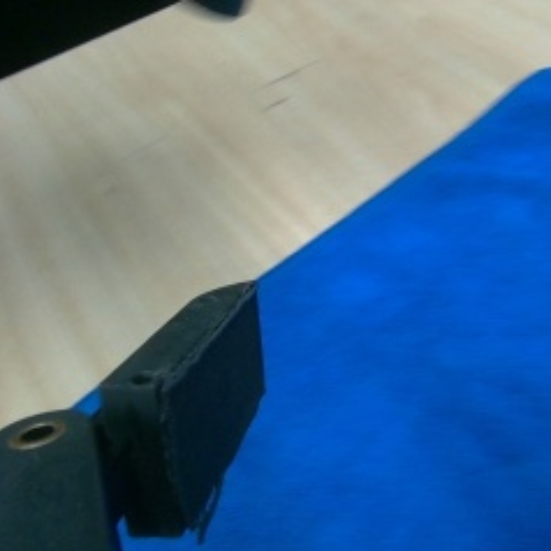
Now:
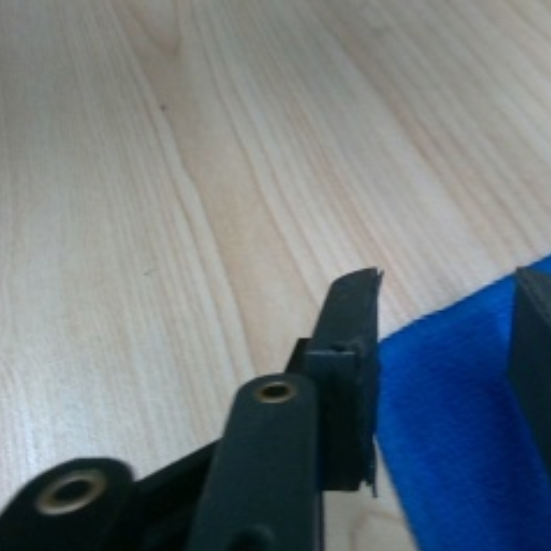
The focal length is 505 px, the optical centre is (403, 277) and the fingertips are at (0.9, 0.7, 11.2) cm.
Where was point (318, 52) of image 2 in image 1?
[64, 215]
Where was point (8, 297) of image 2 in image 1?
out of view
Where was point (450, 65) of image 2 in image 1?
[161, 215]
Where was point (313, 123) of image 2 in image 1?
[57, 268]
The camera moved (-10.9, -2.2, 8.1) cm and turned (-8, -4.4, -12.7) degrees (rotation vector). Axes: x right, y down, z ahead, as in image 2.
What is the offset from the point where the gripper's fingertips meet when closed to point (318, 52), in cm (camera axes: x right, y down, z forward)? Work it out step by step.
Same point in image 1: (64, 215)
Lens distortion: small
Corrected for the turn = (64, 215) rotated by (8, 4.4, 12.7) degrees = (135, 78)
Disparity in x = 135 − 318 = -183 px
Pixels from centre = 135 − 403 = -268 px
Depth = (focal length × move right − pixels from centre × move ahead) / disparity = (505 × (-10.9) − (-268) × 8.1) / (-183) = (-5504.5 − (-2170.8)) / (-183) = -3333.7 / (-183) = 18.2 cm
Right of the camera = (x − centre x) × depth / focal length = (318 − 403) × 18.2 / 505 = -3.1 cm
Down from the camera = (y − centre y) × depth / focal length = (52 − 277) × 18.2 / 505 = -8.1 cm
Offset = (right, down, depth) − fingertips = (-3.1, -8.1, 18.2) − (0.9, 0.7, 11.2) = (-4.0, -8.8, 7.0) cm
Between the fingers? no
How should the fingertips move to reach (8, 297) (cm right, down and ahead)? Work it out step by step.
Same point in image 1: out of view, so can't triangulate
Depth by eye ≈ 14.1 cm
Right of the camera ≈ -11.2 cm
Down from the camera ≈ 0.6 cm
Offset = (right, down, depth) − fingertips = (-11.2, 0.6, 14.1) − (0.9, 0.7, 11.2) = (-12.1, -0.1, 2.9) cm
Between the fingers? no
